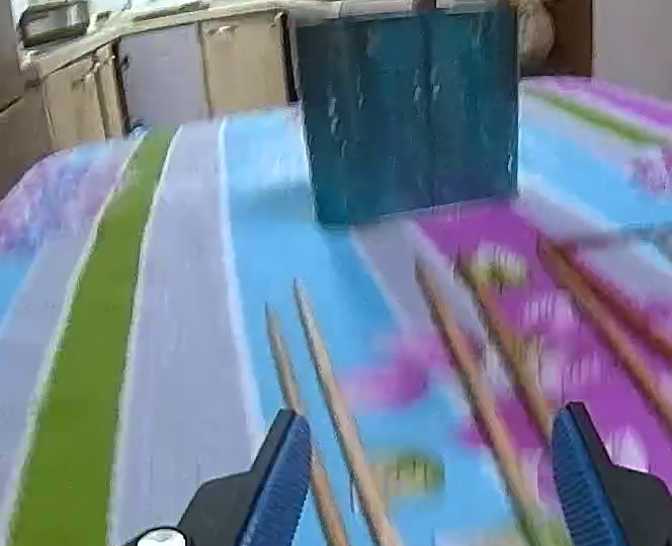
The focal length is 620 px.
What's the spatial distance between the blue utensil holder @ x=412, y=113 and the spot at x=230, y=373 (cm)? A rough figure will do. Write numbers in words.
Nineteen centimetres.
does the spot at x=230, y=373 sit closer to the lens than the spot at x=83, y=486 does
No.
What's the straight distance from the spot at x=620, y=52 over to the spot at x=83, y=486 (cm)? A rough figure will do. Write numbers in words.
One hundred fifty-eight centimetres.
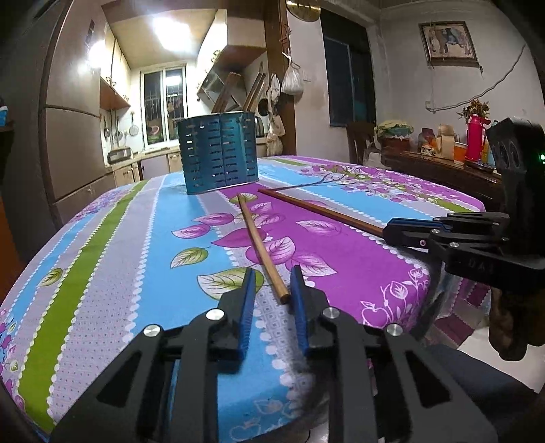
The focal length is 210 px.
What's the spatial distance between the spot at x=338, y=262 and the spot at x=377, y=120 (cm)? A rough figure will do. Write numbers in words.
Two hundred forty-five centimetres.
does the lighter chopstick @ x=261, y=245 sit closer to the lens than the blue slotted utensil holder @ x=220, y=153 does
Yes.
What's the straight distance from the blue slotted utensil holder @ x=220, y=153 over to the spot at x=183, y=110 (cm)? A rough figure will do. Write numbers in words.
Three hundred thirty-eight centimetres.
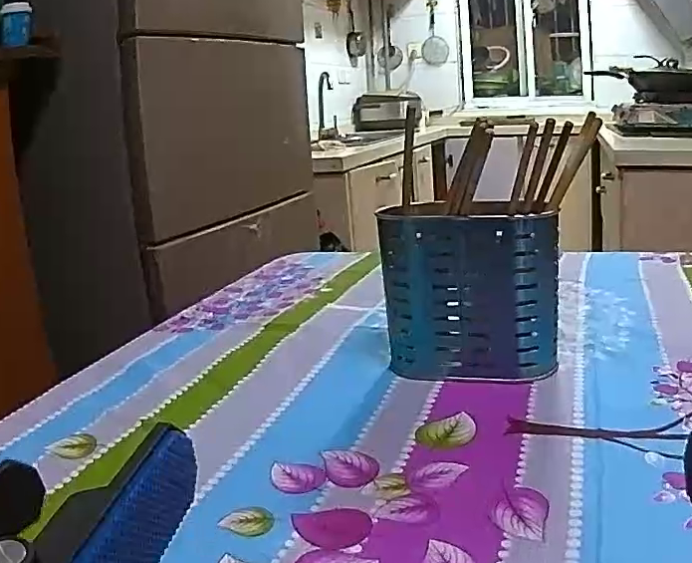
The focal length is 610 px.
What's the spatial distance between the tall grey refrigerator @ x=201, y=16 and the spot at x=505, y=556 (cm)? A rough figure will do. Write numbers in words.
One hundred one centimetres.
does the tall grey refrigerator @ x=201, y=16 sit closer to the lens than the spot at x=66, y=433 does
No.
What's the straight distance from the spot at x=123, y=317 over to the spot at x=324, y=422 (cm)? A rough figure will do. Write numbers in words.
Seventy-two centimetres.
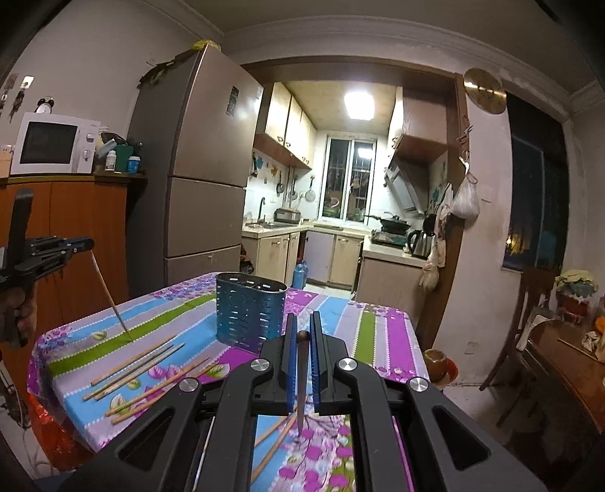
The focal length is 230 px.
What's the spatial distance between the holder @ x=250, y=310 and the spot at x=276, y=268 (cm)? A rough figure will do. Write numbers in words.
One hundred eighty-three centimetres.
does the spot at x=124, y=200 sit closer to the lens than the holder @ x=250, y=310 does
No.
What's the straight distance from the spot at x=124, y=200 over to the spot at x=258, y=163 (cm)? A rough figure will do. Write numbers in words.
One hundred ninety-nine centimetres.
